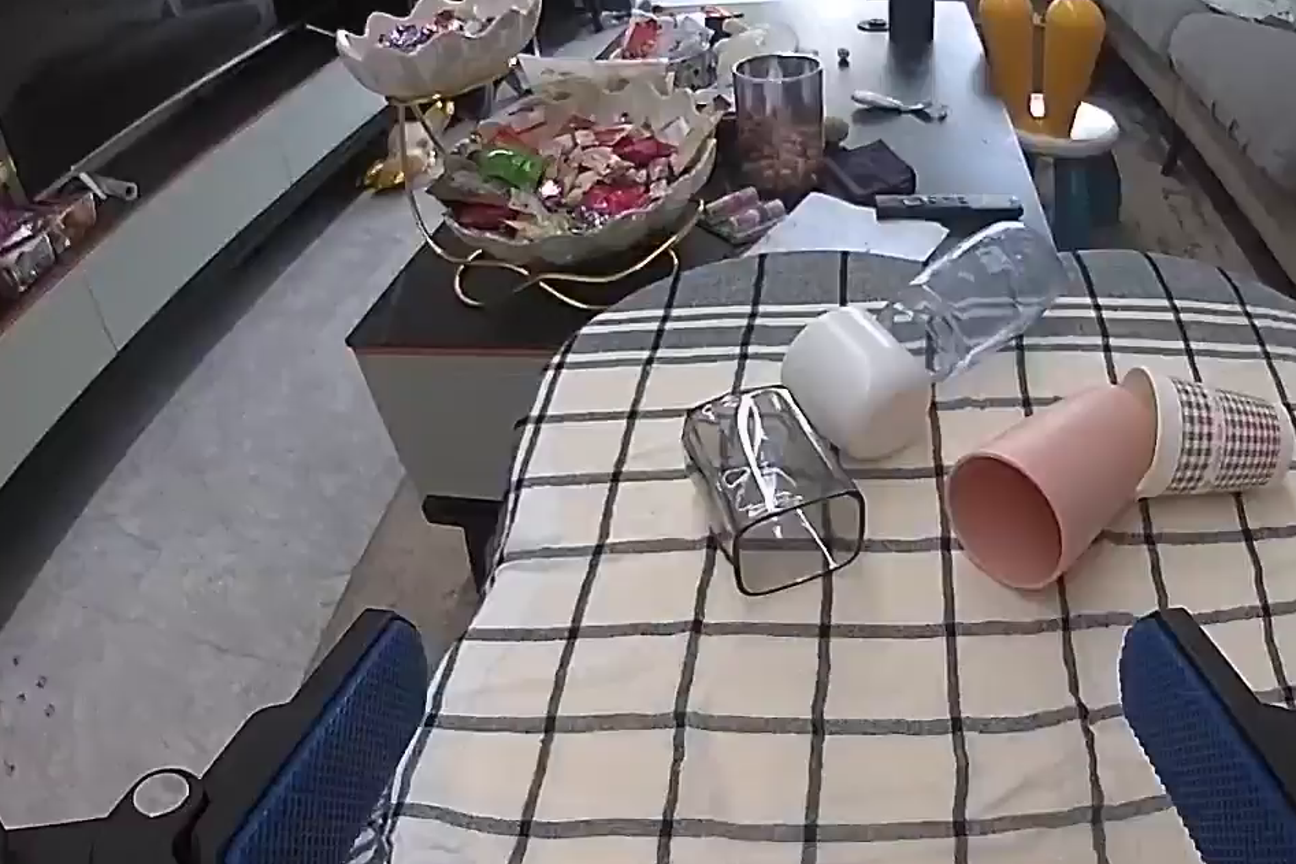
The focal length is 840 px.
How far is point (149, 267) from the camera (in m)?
1.244
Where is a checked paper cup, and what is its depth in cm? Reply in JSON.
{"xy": [1220, 436], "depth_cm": 38.6}
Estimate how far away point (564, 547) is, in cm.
42.3
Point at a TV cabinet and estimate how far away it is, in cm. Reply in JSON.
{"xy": [97, 269], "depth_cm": 110.5}
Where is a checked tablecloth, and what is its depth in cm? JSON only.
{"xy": [783, 792], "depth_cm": 31.4}
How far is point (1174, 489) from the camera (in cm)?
39.9
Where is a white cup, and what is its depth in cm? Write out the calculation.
Location: (860, 381)
Opposite edges: (802, 330), (916, 441)
Apparent span = √((916 − 802)² + (441 − 330)²) = 159 px
True span ≈ 8.6 cm
Depth = focal length × true span ÷ apparent span = 840 × 8.6 ÷ 159 = 45.4 cm
